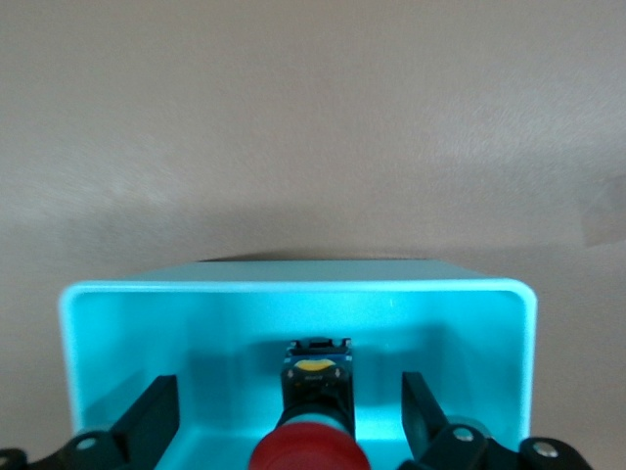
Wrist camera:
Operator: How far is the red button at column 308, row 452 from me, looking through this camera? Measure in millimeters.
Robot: 112
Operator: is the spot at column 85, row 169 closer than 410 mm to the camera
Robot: yes
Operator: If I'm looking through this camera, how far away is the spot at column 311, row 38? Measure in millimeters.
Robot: 172
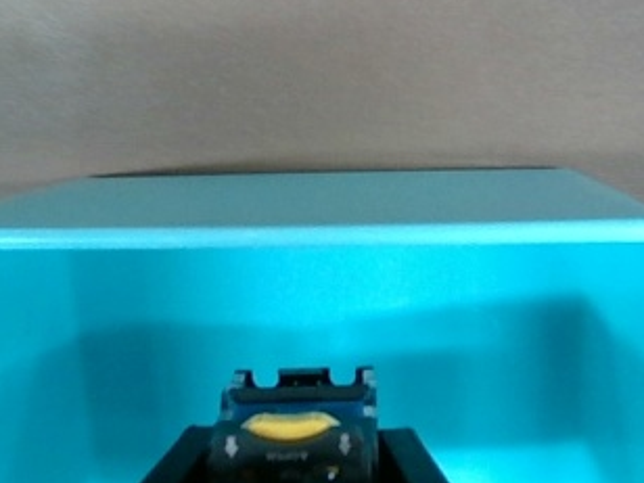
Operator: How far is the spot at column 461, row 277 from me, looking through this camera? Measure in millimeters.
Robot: 200
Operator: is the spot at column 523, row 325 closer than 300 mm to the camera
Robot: yes
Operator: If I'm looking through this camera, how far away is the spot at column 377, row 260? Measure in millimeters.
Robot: 201
